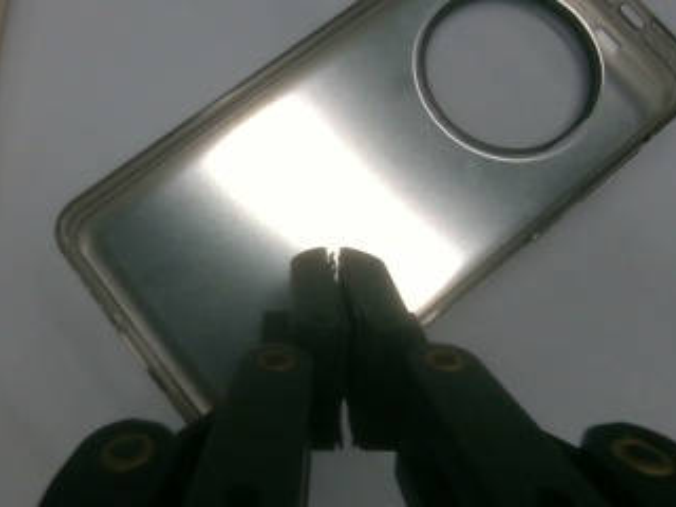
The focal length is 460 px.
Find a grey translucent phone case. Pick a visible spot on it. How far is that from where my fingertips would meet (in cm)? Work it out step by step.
Where the fingertips would meet: at (327, 279), depth ≈ 11.2 cm
Grey translucent phone case: at (326, 159), depth ≈ 13.2 cm
Forward = object depth - fingertip depth = 13.2 - 11.2 = 2.0 cm
Right of the fingertips ≈ 0.1 cm
Down from the fingertips ≈ -3.3 cm
Total distance = √(forward² + right² + down²) = √(2.0² + 0.1² + (-3.3)²) = 3.9 cm
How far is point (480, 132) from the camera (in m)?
0.136
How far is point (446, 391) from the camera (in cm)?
6.2
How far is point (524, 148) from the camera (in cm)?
13.6
